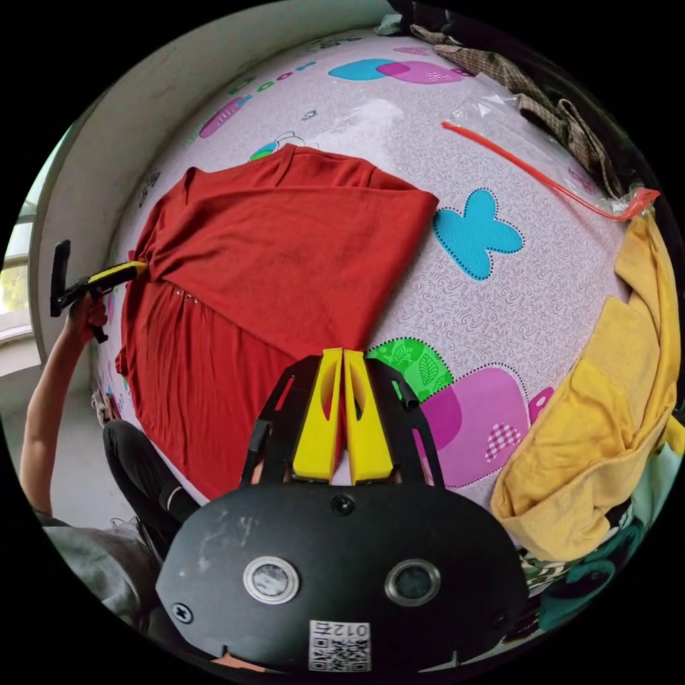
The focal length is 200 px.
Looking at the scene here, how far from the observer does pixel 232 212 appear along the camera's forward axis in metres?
0.198

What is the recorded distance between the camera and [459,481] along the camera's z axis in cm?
16.9

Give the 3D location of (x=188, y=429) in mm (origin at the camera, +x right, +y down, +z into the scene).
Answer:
(-268, 139, 269)

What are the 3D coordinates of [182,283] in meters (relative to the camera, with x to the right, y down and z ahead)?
(-0.231, -0.093, 0.223)

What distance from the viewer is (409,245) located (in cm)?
14.8

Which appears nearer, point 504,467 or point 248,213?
point 504,467

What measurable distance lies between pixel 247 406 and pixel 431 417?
0.202 m

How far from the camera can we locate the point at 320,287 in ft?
0.574

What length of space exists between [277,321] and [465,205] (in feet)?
0.711

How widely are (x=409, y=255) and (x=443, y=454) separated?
0.628 ft

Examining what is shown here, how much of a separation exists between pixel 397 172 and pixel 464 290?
0.447ft

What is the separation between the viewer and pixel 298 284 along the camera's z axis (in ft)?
0.595

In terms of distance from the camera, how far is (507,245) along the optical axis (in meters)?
0.135

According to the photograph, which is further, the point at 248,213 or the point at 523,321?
the point at 248,213

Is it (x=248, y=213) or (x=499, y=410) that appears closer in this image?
(x=499, y=410)

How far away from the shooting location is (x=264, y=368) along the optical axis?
8.07 inches

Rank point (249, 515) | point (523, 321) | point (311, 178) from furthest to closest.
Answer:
1. point (311, 178)
2. point (523, 321)
3. point (249, 515)

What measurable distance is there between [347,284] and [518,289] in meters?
0.160

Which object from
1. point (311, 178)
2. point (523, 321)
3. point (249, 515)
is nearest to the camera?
point (249, 515)

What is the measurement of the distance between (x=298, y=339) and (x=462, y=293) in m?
0.155

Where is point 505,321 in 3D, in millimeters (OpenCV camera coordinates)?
(146, -24, 145)

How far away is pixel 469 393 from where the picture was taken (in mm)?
159

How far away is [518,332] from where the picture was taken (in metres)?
0.142
